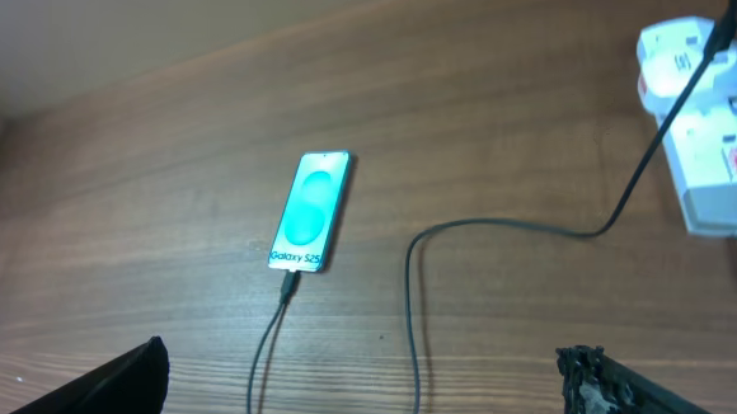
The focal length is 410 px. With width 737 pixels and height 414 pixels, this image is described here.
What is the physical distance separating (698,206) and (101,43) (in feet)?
2.877

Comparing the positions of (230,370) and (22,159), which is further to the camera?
(22,159)

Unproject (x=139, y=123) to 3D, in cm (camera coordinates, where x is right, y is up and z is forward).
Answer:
(-39.2, 14.2, 70.0)

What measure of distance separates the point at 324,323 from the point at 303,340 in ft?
0.090

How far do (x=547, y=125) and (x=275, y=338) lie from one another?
34.7cm

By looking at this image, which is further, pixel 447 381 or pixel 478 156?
pixel 478 156

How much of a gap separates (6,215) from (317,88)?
61.9cm

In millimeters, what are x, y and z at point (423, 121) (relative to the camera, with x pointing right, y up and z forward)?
(63, 98, 472)

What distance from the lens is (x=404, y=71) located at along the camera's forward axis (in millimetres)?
521

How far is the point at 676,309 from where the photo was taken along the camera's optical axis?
0.301 m

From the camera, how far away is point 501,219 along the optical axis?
38.3 cm

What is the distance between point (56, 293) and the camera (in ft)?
1.873

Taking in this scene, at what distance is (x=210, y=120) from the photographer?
627 mm

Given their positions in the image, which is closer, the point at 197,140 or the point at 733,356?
the point at 733,356

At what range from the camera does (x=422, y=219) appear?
1.359 ft

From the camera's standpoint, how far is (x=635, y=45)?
41.6 centimetres

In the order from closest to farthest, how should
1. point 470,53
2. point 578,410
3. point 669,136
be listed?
point 578,410, point 669,136, point 470,53

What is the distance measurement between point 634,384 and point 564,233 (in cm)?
30.9

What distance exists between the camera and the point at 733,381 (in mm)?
271

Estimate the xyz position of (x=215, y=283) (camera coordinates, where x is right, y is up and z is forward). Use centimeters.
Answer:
(-17.7, -8.9, 47.3)

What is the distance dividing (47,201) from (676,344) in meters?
0.875

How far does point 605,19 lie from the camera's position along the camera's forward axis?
44.5cm

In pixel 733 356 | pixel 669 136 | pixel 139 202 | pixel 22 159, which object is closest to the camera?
pixel 733 356
